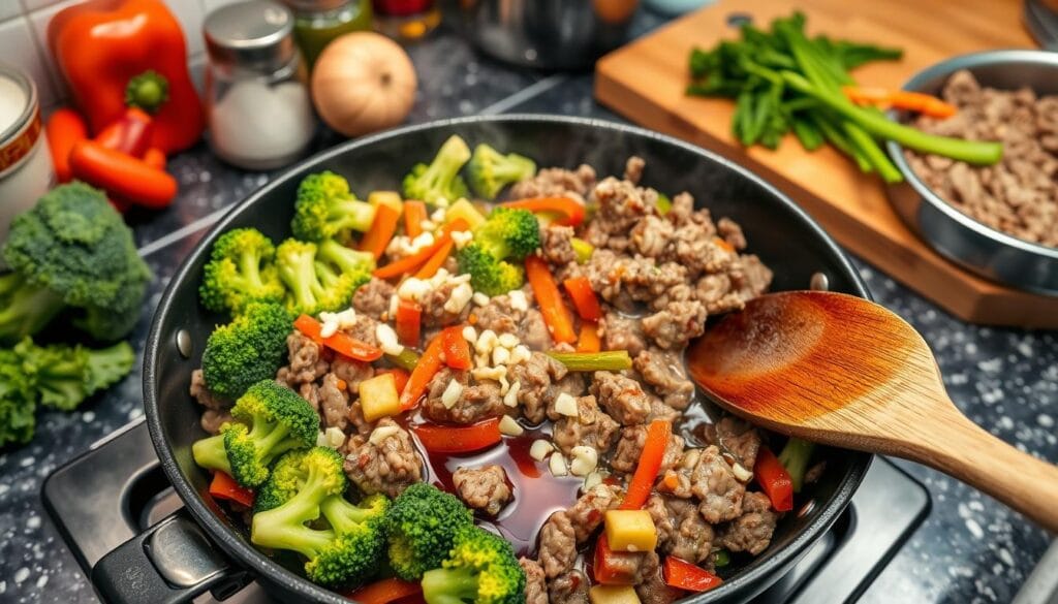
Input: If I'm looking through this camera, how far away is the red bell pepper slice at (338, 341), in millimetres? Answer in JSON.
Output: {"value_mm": 476}
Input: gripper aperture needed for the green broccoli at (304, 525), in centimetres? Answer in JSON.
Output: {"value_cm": 5.2}
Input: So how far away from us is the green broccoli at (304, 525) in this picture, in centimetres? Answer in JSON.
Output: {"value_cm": 43.3}
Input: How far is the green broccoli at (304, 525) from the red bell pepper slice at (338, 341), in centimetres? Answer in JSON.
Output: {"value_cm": 7.9}
